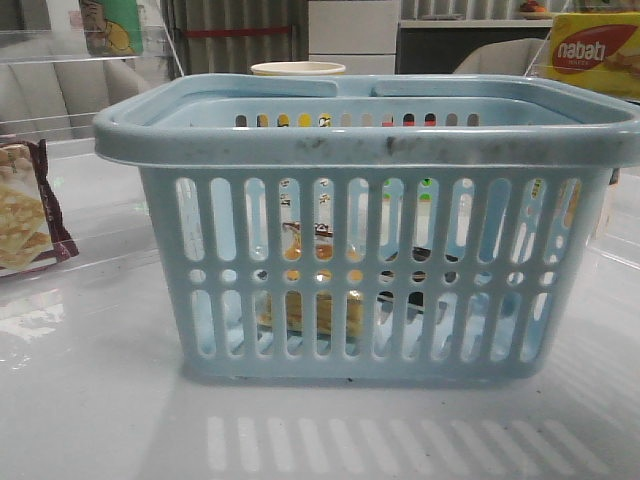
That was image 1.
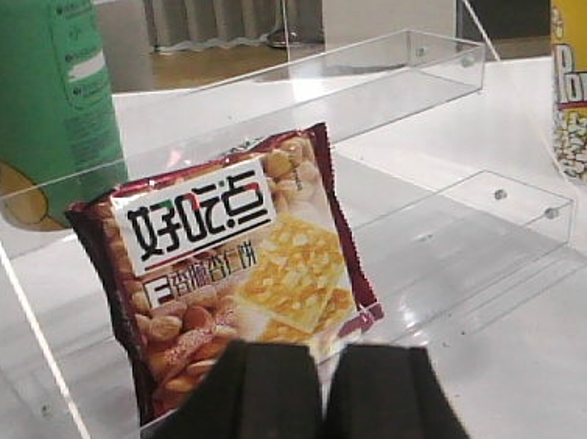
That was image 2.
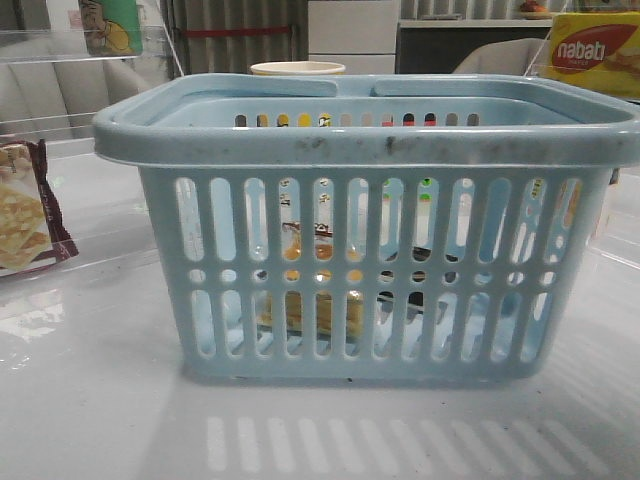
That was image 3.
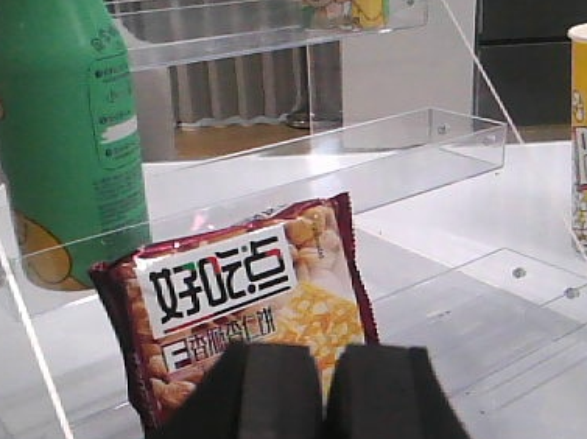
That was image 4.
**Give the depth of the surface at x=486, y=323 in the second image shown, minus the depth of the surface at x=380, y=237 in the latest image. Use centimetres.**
-23.4 centimetres

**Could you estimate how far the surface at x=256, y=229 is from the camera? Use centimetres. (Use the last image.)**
37.6 centimetres

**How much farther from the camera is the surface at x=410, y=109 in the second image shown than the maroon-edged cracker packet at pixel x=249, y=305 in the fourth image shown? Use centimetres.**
12.4 centimetres

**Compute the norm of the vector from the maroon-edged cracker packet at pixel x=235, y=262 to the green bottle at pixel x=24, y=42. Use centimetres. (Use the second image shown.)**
13.6 centimetres

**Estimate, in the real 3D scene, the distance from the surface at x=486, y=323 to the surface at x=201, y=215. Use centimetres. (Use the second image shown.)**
18.8 centimetres

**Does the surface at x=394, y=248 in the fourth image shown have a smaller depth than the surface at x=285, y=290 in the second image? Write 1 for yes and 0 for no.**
0

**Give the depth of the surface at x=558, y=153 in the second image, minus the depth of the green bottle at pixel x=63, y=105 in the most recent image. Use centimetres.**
27.0 centimetres

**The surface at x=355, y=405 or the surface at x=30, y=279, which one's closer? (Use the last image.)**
the surface at x=355, y=405

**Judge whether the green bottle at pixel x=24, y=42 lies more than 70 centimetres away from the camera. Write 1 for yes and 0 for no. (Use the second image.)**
0

